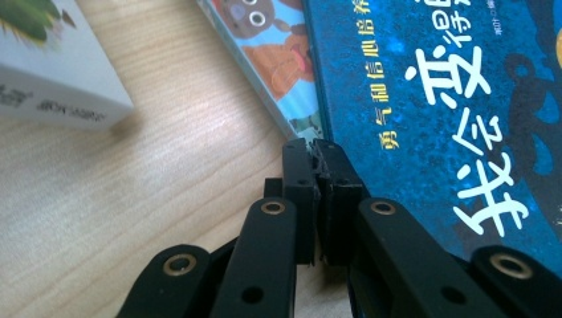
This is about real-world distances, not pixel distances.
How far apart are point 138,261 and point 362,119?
0.097 metres

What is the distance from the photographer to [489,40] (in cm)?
12.9

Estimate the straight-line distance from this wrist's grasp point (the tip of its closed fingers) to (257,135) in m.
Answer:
0.027

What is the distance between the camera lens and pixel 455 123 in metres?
0.115

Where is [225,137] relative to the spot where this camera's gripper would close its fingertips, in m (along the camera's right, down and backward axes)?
(-0.033, -0.011, -0.010)

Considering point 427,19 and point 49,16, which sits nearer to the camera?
point 49,16

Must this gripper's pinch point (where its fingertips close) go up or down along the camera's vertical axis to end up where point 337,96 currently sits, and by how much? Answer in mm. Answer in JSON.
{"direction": "up", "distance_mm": 25}

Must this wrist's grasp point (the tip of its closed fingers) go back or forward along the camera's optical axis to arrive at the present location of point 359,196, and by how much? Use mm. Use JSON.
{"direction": "back", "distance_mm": 38}

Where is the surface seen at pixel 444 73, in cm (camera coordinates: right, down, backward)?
(6.8, -3.6, -11.9)

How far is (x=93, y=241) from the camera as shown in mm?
103

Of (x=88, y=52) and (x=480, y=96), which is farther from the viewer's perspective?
(x=480, y=96)

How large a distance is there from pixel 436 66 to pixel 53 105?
0.134 metres

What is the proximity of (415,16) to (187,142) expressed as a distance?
0.109 metres

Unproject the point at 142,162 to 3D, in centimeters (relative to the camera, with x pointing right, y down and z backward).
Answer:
(-5.4, 0.1, -11.2)

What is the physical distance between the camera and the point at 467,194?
109 millimetres

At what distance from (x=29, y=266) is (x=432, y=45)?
0.173 meters

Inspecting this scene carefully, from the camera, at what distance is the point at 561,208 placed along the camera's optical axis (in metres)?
0.119

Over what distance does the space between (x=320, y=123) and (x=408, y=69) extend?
0.043 meters

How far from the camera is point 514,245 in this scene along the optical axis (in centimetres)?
11.0

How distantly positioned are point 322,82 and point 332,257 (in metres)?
0.061

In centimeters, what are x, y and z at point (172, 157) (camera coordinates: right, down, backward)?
(-4.3, -0.1, -11.5)

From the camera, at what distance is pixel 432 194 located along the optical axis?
10.6 centimetres

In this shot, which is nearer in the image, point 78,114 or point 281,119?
point 78,114

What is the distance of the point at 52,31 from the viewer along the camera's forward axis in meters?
0.082

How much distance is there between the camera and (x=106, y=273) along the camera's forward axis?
102 millimetres
